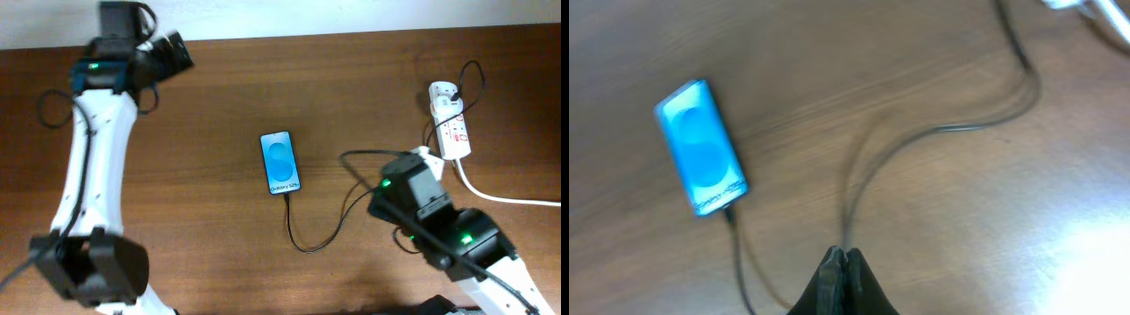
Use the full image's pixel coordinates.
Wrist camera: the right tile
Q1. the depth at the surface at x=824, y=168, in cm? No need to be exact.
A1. Its depth is about 31 centimeters.

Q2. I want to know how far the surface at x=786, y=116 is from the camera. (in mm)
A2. 328 millimeters.

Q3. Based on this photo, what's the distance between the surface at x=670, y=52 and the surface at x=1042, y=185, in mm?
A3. Close to 468 millimeters.

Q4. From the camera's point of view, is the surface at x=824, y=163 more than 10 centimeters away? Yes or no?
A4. yes

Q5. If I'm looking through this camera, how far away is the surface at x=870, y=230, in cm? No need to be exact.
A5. Its depth is about 29 centimeters.

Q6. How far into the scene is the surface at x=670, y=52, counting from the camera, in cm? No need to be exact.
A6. The camera is 38 centimeters from the surface at x=670, y=52.

